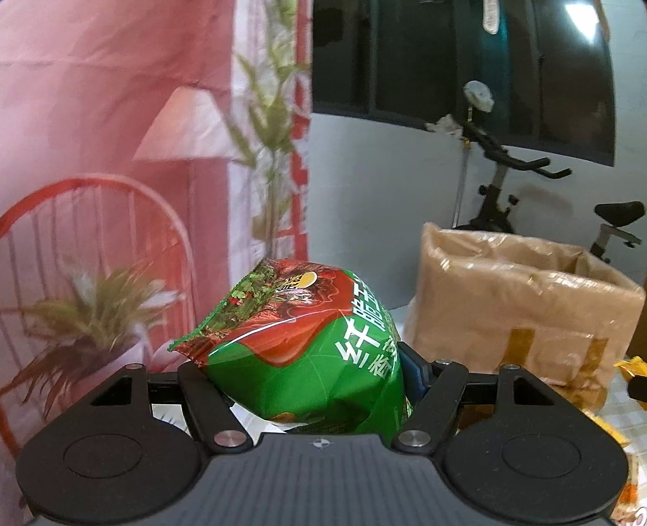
**Question:** what is distance between the surface at <357, 135> and the pink printed backdrop at pixel <111, 157>
Write numbers in words.
**Answer:** one hundred thirteen centimetres

**Question:** what is distance between the puffy green snack bag at pixel <310, 349> and the cardboard box at pixel <525, 306>
Write numbers in words.
**Answer:** twenty-six centimetres

**Question:** what is distance between the exercise bike at pixel <492, 204> and the surface at <347, 232>
Write numbers in words.
**Answer:** seventy centimetres

**Question:** what is distance between the surface at <543, 188> and the surface at <114, 72>
Write numbers in words.
**Answer:** one hundred sixty-nine centimetres

**Question:** what is distance between the surface at <334, 324> and the surface at <244, 83>
Write numbers in words.
**Answer:** sixty centimetres

**Question:** What's the depth of the cardboard box at pixel <525, 306> in this frame? Write numbers in words.
**Answer:** twenty-six centimetres

